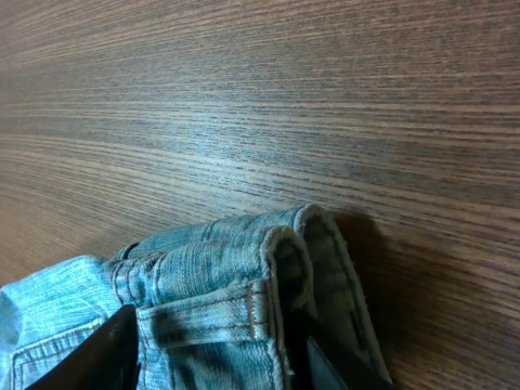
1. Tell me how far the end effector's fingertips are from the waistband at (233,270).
0.8 in
